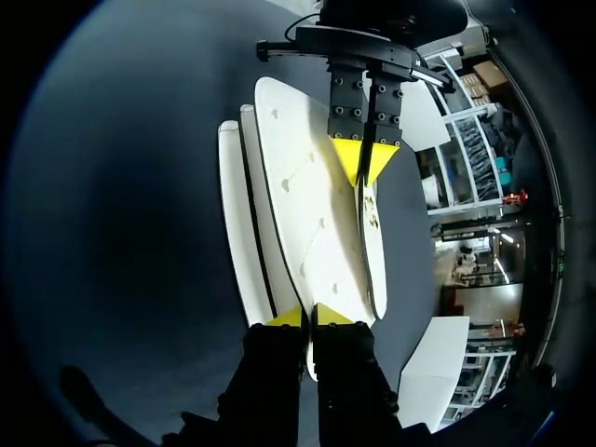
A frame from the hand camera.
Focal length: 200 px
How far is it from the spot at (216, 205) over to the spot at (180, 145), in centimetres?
5.6 centimetres.
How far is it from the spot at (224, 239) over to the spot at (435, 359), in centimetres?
50.9 centimetres.
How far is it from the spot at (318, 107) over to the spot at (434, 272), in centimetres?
64.9 centimetres.
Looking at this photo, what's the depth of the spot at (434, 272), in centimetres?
57.2 centimetres.
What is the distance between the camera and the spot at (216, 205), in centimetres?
13.3 centimetres.
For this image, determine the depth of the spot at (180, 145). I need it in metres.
0.114 metres.
